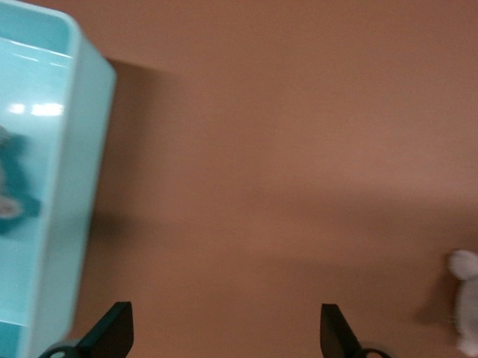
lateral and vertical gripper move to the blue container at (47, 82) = left 7.5 in; up 6.6 in
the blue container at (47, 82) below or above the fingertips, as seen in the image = above
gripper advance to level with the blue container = 6.7 in
